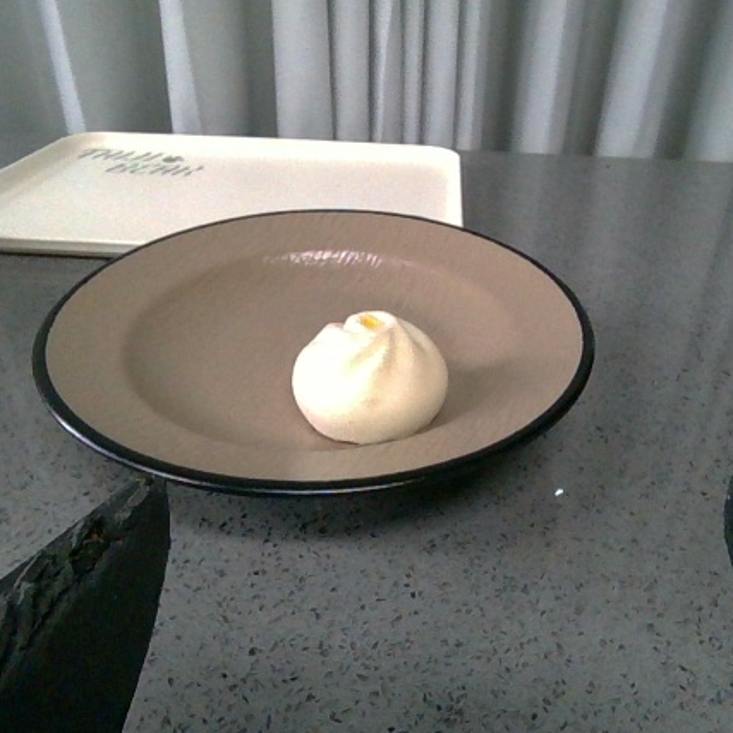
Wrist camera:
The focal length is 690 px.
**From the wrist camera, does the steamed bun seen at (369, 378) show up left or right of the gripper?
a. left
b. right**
a

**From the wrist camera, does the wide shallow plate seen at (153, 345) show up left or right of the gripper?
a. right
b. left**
b

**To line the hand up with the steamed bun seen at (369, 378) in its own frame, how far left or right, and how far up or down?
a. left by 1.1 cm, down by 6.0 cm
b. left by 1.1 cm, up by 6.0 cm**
a

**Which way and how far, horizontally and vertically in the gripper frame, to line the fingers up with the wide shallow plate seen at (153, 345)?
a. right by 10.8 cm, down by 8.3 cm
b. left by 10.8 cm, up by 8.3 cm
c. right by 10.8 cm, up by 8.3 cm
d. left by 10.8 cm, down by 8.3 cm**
d

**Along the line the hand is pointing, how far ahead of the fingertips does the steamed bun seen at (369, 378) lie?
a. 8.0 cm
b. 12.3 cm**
b

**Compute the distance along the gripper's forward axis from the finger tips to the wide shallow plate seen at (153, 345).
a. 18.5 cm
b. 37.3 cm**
a

